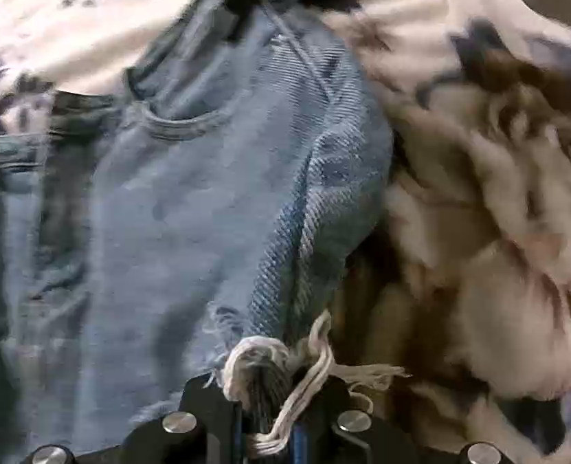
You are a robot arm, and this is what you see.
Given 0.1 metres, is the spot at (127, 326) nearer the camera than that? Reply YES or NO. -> NO
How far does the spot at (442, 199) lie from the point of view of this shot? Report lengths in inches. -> Approx. 8.7 inches
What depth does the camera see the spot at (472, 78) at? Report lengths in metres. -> Approx. 0.252 metres
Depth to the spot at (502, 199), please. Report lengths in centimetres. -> Approx. 20.9 centimetres
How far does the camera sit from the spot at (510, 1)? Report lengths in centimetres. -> Approx. 27.8 centimetres
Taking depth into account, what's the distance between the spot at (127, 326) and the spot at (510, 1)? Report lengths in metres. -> Approx. 0.374 metres
